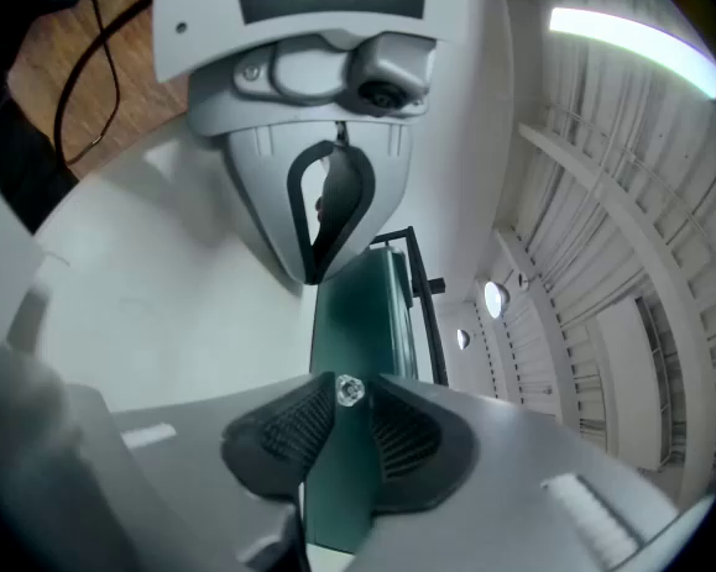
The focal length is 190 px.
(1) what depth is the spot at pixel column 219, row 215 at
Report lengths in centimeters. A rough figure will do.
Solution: Around 9 cm.
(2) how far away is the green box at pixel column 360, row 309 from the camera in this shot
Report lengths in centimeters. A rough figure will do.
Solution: About 15 cm from the camera.
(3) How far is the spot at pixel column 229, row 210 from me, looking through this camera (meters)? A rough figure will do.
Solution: I'd estimate 0.10 m.
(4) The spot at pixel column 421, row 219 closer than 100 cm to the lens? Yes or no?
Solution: no
